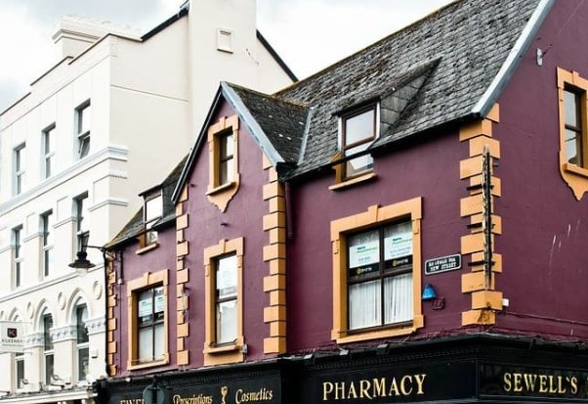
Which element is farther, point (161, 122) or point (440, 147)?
point (161, 122)

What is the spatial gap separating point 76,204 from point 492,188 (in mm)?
16302

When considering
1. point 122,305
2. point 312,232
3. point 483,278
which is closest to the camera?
point 483,278

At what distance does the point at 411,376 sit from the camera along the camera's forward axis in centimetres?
1739

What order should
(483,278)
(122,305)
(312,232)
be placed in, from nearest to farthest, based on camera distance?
(483,278)
(312,232)
(122,305)

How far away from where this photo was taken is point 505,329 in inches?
666

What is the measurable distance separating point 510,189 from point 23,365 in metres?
20.0

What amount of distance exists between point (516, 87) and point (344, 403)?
6.61 meters

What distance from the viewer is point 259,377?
20.6m

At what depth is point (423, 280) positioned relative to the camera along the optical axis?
17.7m

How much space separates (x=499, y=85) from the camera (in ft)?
58.5

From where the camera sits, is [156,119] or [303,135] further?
[156,119]

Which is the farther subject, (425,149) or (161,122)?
(161,122)

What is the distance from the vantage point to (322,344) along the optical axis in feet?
64.7

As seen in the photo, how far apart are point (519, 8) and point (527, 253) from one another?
4.87 m

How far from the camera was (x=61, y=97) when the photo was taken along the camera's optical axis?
1232 inches

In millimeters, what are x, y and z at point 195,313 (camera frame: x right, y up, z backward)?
(-2337, -2647, -23411)

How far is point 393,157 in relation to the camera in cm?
1890

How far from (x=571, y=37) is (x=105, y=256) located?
1389 centimetres

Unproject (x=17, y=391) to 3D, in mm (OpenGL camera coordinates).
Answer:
(-9080, -6198, -31730)

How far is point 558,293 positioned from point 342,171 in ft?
15.6

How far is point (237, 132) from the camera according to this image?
2245cm

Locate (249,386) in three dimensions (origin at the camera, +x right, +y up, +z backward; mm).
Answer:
(-942, -3921, -20860)
